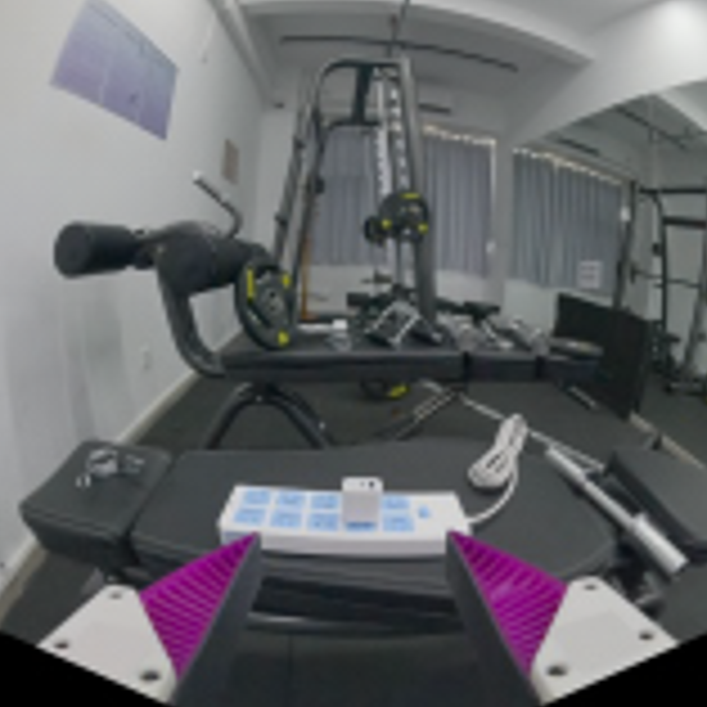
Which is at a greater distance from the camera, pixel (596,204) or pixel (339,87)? Pixel (596,204)
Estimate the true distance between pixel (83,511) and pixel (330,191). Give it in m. About 4.48 metres
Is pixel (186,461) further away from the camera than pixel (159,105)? No
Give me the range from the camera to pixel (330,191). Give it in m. About 4.37 metres
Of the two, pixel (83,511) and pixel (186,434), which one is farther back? Pixel (186,434)
